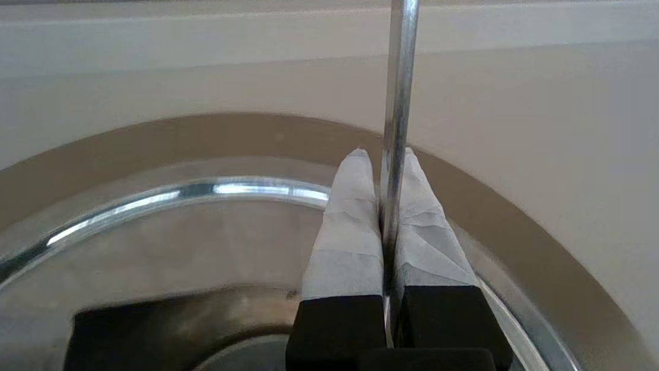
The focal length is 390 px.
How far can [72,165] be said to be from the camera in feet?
0.582

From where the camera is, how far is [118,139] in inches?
7.43

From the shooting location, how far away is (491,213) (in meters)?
0.188

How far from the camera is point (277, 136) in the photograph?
7.71 inches

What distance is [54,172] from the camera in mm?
174

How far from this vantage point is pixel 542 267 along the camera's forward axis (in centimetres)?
17.2

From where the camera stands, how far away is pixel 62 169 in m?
0.175

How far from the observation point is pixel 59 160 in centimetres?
17.9

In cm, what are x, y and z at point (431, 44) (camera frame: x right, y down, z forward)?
(7.0, -9.7, 26.3)

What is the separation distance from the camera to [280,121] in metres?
0.204
